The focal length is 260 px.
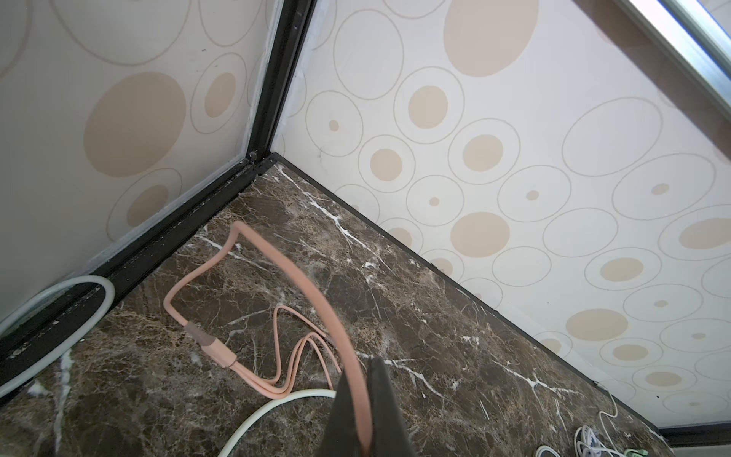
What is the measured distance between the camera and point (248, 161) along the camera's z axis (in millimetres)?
484

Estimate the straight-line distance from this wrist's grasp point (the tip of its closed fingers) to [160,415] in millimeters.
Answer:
230

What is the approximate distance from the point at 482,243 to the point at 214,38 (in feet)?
1.664

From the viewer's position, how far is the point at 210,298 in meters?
0.283

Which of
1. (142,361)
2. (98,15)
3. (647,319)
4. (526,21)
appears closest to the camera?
(98,15)

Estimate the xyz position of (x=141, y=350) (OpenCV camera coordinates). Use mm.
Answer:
(-201, 103, 232)

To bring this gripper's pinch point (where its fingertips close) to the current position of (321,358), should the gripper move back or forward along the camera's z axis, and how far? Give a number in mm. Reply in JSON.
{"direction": "forward", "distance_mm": 214}

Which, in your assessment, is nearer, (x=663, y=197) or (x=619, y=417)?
(x=663, y=197)

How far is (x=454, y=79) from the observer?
1.179 ft

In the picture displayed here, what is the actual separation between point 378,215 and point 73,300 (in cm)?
42.9

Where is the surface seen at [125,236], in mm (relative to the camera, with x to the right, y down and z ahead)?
(-287, 9, 308)

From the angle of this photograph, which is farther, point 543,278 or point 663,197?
point 543,278

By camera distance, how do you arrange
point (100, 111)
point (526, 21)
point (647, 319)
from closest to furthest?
point (100, 111) < point (526, 21) < point (647, 319)

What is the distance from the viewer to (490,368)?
0.449 meters

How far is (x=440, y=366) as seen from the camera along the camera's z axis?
0.394 metres

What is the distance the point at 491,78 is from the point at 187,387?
0.484 metres

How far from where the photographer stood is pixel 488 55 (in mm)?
334

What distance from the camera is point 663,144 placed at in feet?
1.114

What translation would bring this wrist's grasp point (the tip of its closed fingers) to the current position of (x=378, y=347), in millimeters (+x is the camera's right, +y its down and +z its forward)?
(23, 104, 264)

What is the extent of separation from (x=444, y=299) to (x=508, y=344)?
164 mm

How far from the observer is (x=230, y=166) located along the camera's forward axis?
18.01 inches

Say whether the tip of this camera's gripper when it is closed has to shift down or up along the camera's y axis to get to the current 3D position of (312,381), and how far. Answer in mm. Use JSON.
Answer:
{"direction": "down", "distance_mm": 111}

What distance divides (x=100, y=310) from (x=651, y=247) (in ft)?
2.448

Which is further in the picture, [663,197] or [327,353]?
[663,197]

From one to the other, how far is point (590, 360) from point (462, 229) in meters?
0.475

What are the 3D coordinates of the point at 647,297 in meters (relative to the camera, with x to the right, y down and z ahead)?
(0.536, 0.120, 0.478)

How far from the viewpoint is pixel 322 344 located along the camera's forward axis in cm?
32.0
